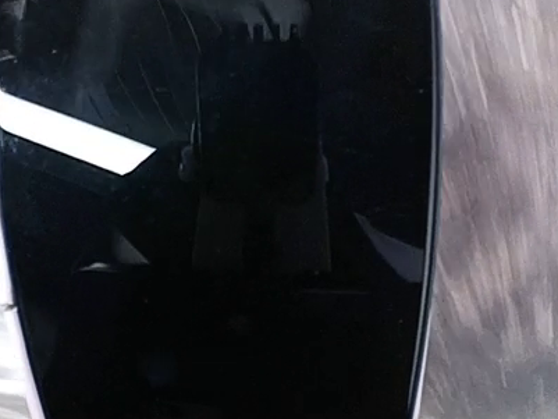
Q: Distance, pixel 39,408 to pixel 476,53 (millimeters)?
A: Best guess: 193 mm.
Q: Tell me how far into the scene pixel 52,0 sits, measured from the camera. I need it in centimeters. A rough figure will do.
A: That's 6 cm.
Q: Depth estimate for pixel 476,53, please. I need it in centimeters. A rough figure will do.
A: Approximately 18 cm.
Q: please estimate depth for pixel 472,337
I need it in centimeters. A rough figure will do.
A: It's about 17 cm away.
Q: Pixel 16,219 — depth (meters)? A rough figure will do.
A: Depth: 0.07 m.
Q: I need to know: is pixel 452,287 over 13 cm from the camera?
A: yes
